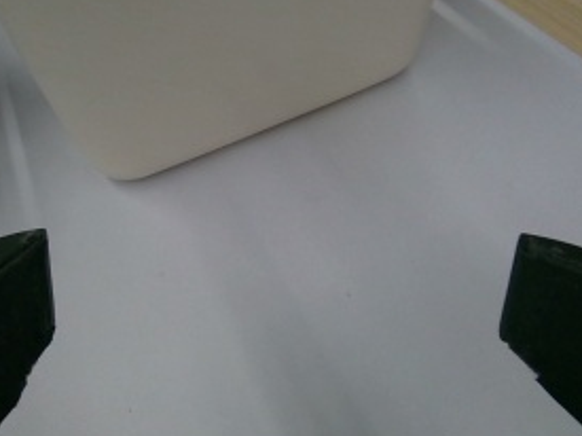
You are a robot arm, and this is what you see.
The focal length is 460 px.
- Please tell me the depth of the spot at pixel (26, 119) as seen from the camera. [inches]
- Looks like 12.7 inches.
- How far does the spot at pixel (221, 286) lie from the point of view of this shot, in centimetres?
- It's 25.4 centimetres away.
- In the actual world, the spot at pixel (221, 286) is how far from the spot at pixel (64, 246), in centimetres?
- Approximately 10.2 centimetres.
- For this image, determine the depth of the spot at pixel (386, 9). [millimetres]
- It's roughly 271 millimetres from the lens.
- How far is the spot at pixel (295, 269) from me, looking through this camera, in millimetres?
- 261 millimetres, roughly.
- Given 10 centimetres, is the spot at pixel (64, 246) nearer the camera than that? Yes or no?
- no
